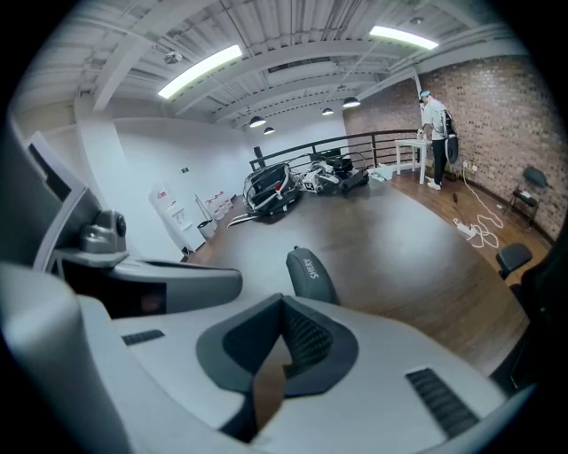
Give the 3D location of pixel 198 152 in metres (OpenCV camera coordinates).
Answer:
(-2.081, -1.809, 2.775)

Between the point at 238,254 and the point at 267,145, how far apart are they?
6449mm

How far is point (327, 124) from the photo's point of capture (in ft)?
16.368

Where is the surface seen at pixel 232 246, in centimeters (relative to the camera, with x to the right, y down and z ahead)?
(-18.5, 7.9, 47.6)

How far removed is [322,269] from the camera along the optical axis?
0.235 m

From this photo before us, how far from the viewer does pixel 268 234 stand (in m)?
0.474

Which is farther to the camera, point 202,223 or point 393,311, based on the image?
point 202,223

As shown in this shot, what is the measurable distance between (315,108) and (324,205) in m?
6.630

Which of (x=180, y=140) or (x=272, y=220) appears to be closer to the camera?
(x=272, y=220)

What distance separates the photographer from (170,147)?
200.0cm

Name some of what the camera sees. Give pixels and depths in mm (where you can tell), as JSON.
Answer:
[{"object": "person", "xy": [437, 120]}, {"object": "case", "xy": [310, 274], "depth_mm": 221}]

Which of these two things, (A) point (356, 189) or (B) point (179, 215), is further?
(B) point (179, 215)

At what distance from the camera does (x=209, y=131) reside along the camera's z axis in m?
3.230

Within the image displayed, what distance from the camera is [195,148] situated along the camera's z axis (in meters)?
2.688

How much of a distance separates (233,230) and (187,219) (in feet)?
6.474

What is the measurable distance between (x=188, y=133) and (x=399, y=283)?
159.87 inches

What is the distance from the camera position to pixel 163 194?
1.647 m

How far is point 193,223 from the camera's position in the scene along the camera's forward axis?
82.44 inches
